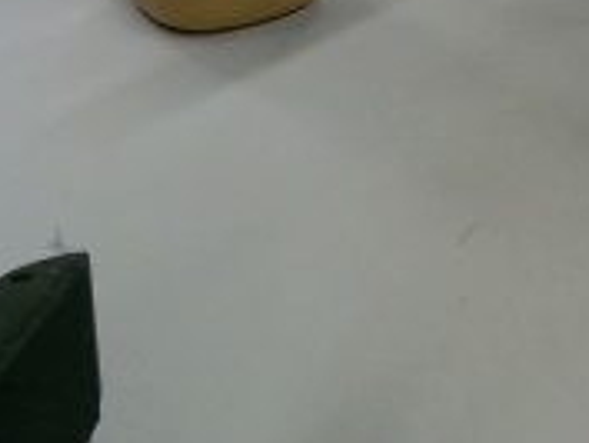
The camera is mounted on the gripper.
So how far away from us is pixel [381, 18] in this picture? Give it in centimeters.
30.1 centimeters

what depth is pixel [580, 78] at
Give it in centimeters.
28.5 centimeters

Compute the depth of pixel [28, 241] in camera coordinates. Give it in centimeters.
20.3 centimeters

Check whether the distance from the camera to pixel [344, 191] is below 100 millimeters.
Nope

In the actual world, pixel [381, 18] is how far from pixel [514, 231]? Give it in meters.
0.122 meters

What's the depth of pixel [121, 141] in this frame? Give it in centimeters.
23.5 centimeters

